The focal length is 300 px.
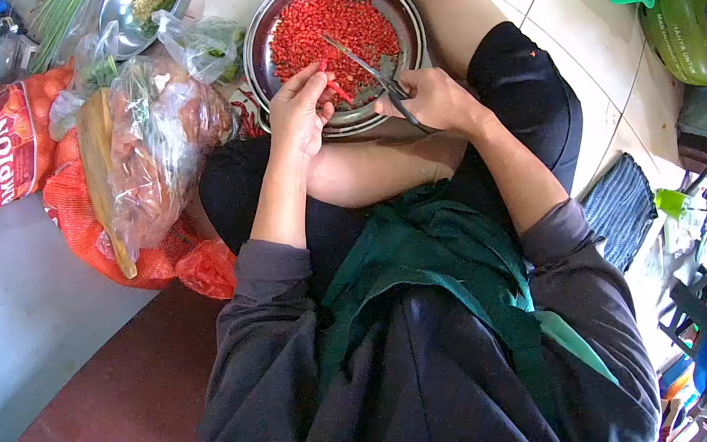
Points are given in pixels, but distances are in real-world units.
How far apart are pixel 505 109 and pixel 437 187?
6.18 inches

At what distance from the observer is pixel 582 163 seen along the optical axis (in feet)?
1.442

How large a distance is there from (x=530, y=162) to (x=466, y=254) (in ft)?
0.468

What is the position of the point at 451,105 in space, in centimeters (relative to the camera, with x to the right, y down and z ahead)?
(11.1, -12.7, 29.6)

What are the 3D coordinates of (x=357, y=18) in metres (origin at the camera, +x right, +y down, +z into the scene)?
(0.010, -0.323, 0.391)

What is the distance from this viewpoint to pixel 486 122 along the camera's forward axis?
290 millimetres

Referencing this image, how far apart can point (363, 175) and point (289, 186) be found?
0.117 m

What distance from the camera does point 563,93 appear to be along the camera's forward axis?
0.265 meters

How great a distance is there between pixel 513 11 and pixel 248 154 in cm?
54.3

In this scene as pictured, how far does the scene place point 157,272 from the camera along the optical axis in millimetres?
480

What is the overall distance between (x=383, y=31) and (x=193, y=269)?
548 mm

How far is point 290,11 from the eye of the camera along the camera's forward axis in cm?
38.2

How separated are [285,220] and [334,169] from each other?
102 millimetres

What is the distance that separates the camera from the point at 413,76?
31.1cm

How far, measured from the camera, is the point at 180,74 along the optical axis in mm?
357

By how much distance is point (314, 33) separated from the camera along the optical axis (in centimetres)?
39.4

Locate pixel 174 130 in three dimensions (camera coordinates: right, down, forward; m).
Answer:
(-0.254, -0.126, 0.347)

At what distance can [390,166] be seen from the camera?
417 millimetres
